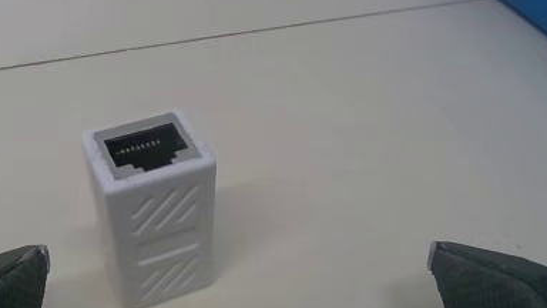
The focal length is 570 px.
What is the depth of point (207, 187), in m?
0.10
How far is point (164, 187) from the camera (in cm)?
9.6
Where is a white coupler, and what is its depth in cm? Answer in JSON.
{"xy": [154, 210], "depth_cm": 9.9}
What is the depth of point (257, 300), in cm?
11.8
